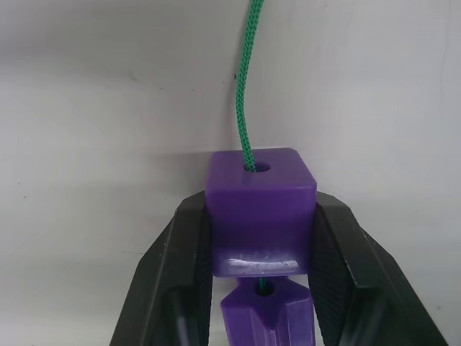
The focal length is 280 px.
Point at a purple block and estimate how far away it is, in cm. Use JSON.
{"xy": [261, 212], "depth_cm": 7.7}
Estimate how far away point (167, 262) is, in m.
0.064
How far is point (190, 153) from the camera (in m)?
0.099
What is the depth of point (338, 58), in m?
0.087
